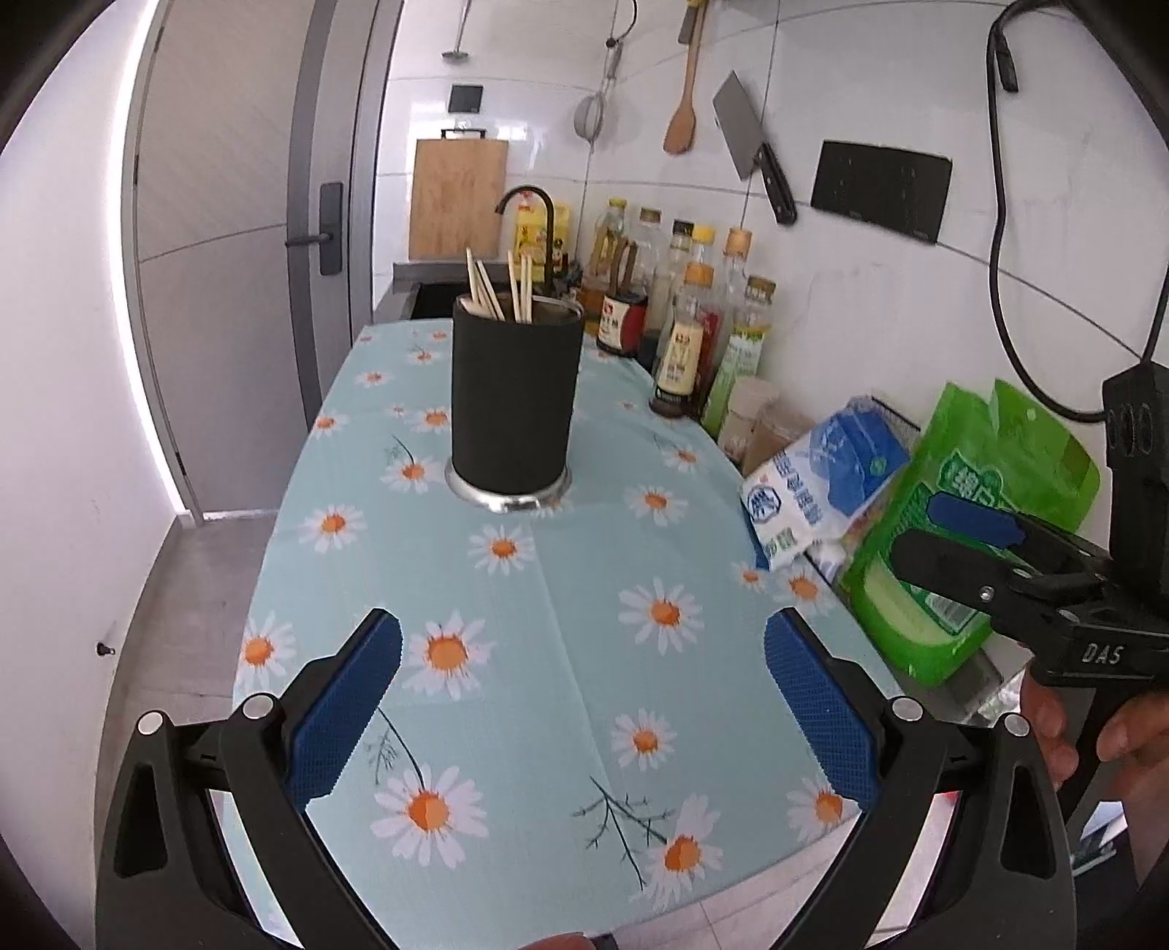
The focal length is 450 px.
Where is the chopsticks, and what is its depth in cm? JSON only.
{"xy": [489, 292], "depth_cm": 35.3}
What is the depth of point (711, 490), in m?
0.456
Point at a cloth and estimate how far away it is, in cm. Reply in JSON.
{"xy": [554, 658], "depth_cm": 27.7}
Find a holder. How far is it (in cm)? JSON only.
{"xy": [513, 398], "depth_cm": 33.5}
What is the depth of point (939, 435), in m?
0.271
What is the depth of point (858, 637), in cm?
31.3
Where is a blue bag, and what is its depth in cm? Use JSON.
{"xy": [826, 475], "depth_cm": 37.0}
